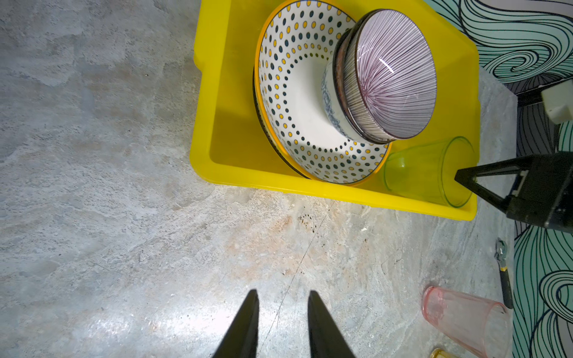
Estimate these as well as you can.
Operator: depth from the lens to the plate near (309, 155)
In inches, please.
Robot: 9.5 inches from the camera.
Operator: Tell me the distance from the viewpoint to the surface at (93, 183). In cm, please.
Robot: It's 18.9 centimeters away.
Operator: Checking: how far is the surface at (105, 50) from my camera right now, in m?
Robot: Maybe 0.197 meters.
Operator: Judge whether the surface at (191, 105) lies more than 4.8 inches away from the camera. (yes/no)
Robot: Yes.
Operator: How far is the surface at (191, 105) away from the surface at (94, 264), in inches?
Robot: Close to 6.8 inches.
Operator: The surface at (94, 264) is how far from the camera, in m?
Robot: 0.187 meters or so.
